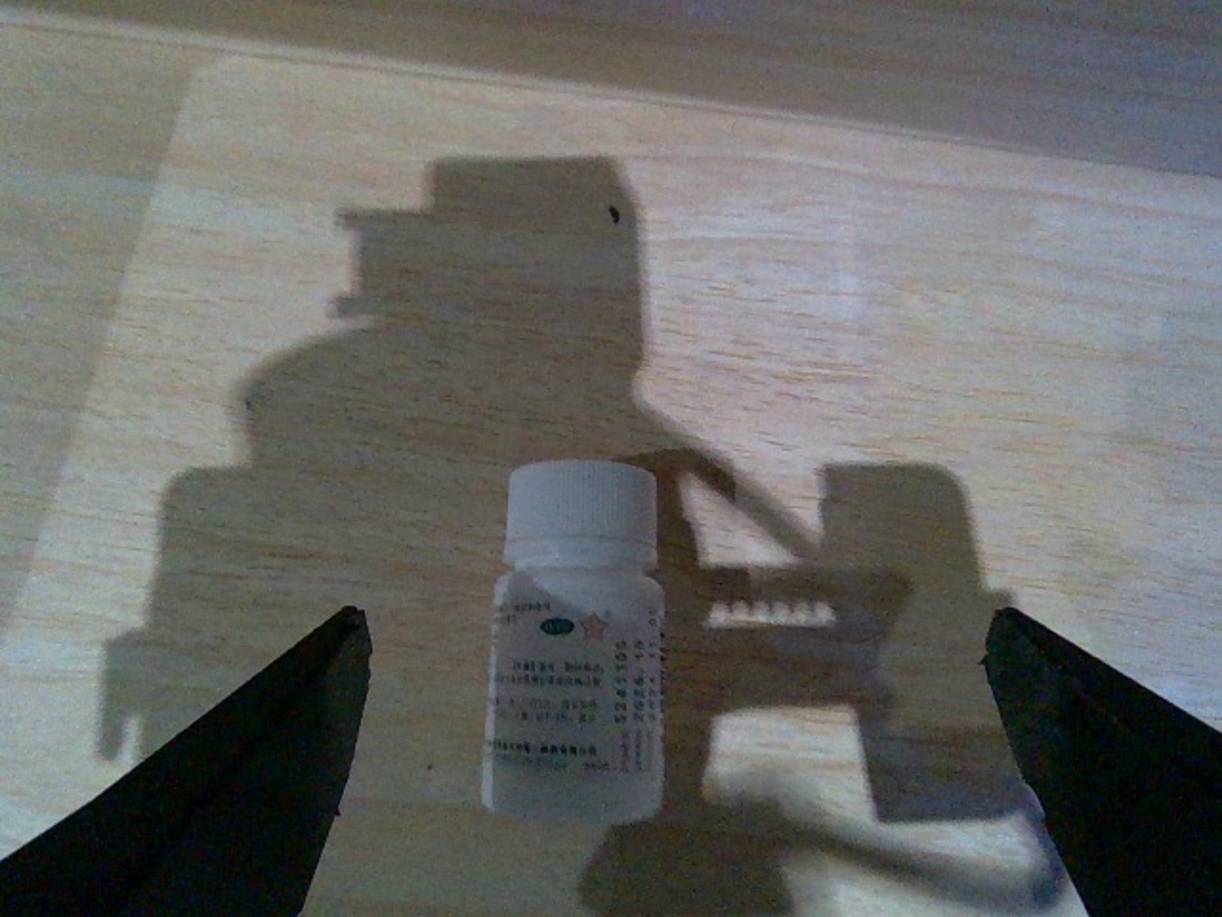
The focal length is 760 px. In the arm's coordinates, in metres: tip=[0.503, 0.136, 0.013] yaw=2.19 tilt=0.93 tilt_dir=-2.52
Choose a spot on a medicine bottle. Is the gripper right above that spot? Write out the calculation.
Medicine bottle: at (577, 652)
Where the gripper would land: (661, 662)
Error right in the image ≈ -0.013 m
Error up in the image ≈ 0.001 m
Image right, in the arm's axes = (cos(yaw), sin(yaw)) = (cos(2.19), sin(2.19)) = (-0.580, 0.814)
Image up, in the arm's axes = (-sin(yaw), cos(yaw)) = (-0.814, -0.580)
Move = error right × image right + error up × image up = -0.013 × (-0.580, 0.814) + 0.001 × (-0.814, -0.580) = (0.007, -0.011) m
New position = tip + move = (0.503, 0.136) + (0.007, -0.011) = (0.510, 0.125) m
Length of the move = √(0.007² + (-0.011)²) = 0.013 m
Lined up (within 0.02 m)? 0.013 < 0.02, so yes
